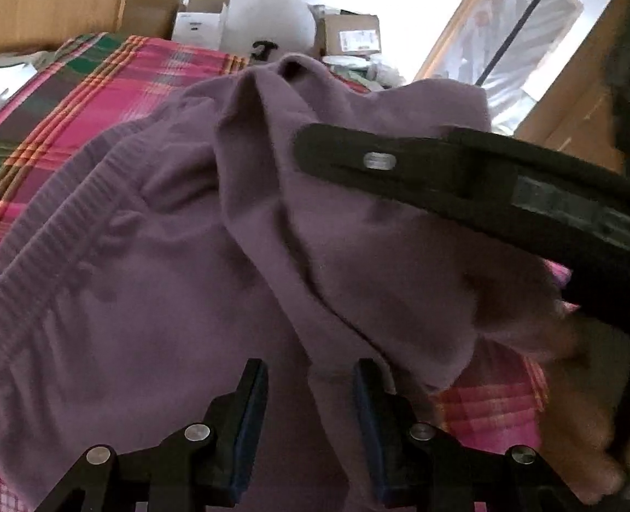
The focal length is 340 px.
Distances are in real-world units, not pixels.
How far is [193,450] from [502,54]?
196.1cm

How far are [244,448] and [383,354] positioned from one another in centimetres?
6.4

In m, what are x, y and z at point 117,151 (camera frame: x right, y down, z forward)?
(-0.115, -0.063, 0.166)

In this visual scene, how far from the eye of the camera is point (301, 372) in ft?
0.489

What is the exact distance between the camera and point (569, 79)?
124.9 centimetres

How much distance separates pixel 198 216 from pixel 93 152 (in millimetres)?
79

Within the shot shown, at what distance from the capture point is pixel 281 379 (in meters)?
0.144

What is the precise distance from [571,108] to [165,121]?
1.886 meters

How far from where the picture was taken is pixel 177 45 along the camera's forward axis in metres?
0.363

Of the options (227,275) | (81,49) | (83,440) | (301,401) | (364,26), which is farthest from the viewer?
(364,26)

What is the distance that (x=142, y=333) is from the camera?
0.434ft

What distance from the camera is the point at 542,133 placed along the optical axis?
143.3cm

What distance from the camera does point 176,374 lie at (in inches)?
5.00

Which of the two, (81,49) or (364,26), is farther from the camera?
(364,26)

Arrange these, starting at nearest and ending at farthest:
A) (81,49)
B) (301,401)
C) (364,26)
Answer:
1. (301,401)
2. (81,49)
3. (364,26)

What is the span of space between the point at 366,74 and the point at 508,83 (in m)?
1.060

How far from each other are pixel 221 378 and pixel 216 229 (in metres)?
0.082

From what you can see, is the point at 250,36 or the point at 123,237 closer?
the point at 123,237

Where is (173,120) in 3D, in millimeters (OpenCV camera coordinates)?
(-93, -91, 197)

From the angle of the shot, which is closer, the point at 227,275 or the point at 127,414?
the point at 127,414

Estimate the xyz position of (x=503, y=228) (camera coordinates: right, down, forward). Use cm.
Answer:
(4.1, -0.6, 6.5)

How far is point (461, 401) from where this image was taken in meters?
0.183

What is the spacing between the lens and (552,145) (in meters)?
1.362
